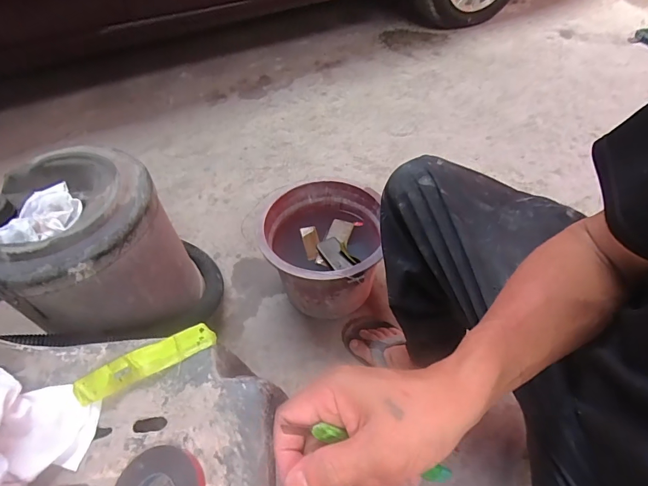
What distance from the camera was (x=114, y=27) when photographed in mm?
1515

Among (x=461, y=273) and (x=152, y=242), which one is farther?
(x=152, y=242)

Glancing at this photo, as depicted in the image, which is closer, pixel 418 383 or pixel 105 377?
pixel 418 383

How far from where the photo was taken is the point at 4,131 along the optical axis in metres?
1.302

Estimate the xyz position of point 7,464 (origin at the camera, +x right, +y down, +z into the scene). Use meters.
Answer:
(-0.273, 0.191, 0.329)

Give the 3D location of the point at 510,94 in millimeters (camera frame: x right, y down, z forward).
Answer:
(692, -551, 1415)

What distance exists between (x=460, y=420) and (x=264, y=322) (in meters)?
0.681

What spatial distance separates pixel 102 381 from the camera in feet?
1.263

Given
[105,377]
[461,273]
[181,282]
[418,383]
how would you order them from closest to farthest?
[418,383]
[105,377]
[461,273]
[181,282]

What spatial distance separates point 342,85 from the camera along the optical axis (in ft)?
4.782

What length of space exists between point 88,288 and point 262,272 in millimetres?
432

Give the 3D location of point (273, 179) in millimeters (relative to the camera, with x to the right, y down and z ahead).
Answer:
(-152, -194, 1158)

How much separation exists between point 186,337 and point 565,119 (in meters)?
1.379

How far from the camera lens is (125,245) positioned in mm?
570

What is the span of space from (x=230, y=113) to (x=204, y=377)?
1.163m

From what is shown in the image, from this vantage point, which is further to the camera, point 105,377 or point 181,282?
point 181,282

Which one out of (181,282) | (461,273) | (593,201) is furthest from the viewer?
(593,201)

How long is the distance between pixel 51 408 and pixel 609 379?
508 millimetres

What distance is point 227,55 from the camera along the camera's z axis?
1.682 meters

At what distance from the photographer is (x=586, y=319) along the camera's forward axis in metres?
0.309

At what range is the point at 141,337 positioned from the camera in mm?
425

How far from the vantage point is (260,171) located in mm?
1189

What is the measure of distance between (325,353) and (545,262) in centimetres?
56.4
